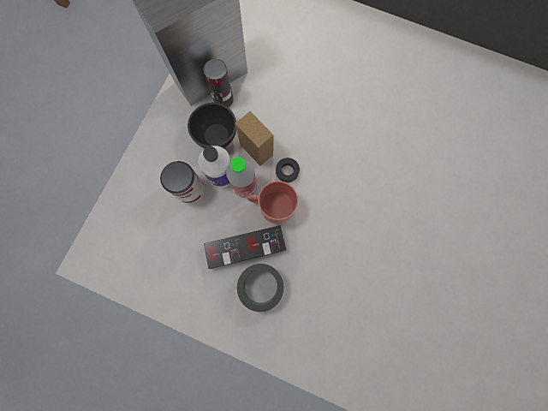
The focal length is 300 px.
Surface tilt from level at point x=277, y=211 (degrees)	0
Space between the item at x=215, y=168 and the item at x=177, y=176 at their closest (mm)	15
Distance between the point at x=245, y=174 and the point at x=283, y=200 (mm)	160
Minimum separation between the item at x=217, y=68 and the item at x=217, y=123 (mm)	17
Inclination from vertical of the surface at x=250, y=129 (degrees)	89
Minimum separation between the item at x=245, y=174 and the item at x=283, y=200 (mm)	7
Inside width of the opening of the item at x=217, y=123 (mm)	109
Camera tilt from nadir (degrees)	12
